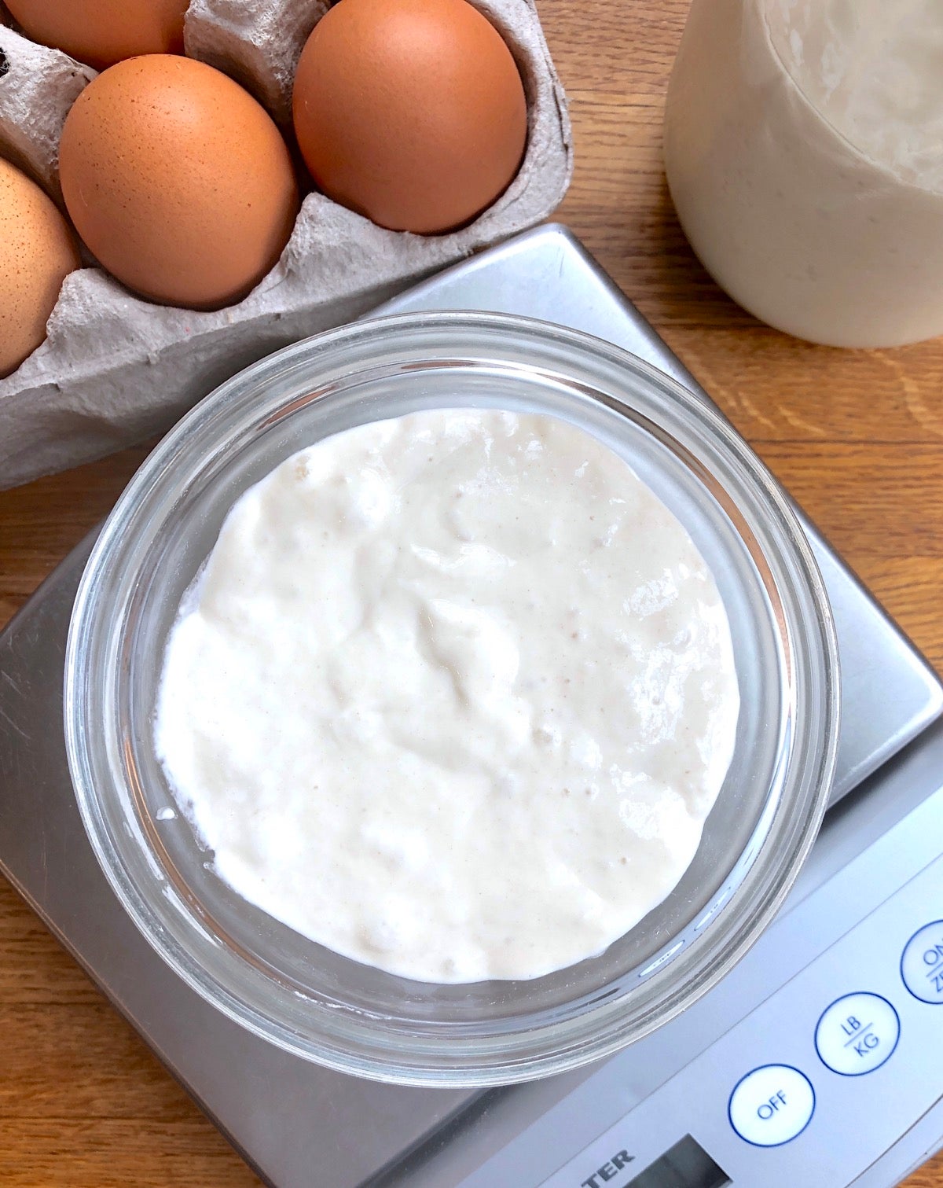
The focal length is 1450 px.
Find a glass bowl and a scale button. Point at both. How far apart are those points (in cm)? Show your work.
Glass bowl: at (339, 983), depth: about 28.9 cm
Scale button: at (771, 1105), depth: about 29.0 cm
Difference across the image: about 9.0 cm
Depth difference = 29.0 - 28.9 = 0.1 cm
Distance = sqrt(difference across the image^2 + depth difference^2) = sqrt(9.0^2 + 0.1^2) = 9.0 cm
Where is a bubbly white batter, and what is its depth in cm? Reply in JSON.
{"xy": [450, 695], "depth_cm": 27.7}
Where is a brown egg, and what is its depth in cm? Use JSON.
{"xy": [178, 181], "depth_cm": 28.1}
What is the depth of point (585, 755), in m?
0.276
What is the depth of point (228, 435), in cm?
29.5
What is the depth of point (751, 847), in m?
0.286
